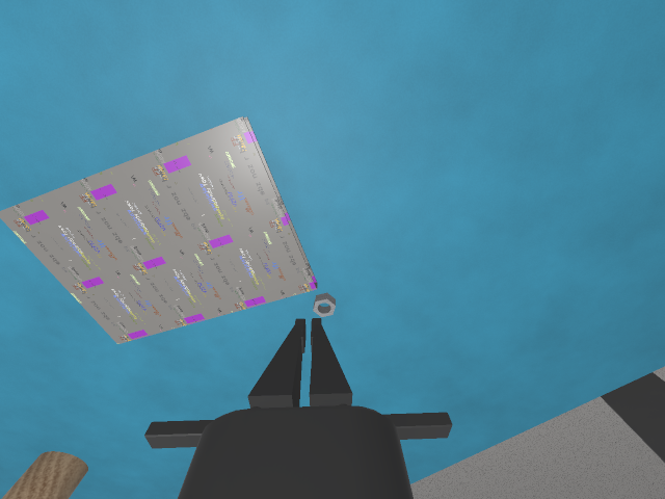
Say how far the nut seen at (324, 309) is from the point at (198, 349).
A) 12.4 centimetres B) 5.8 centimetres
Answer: A
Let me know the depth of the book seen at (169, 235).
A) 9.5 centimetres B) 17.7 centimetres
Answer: B
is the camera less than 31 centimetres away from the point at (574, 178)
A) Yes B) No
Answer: A
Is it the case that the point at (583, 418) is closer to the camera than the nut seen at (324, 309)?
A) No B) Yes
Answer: A
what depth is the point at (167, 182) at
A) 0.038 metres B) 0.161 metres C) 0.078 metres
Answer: B
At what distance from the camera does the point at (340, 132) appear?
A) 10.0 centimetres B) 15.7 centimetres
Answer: B
